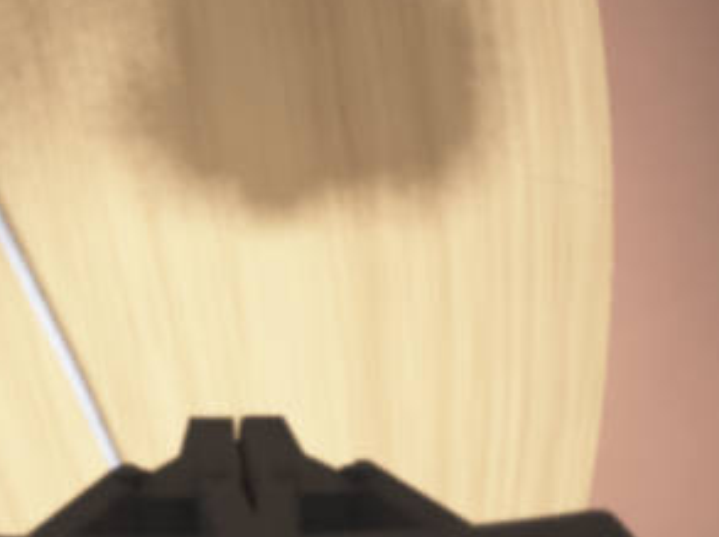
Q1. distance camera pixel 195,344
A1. 8.2 inches

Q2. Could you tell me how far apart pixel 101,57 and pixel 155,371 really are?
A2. 4.3 inches

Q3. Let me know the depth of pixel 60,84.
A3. 7.0 inches

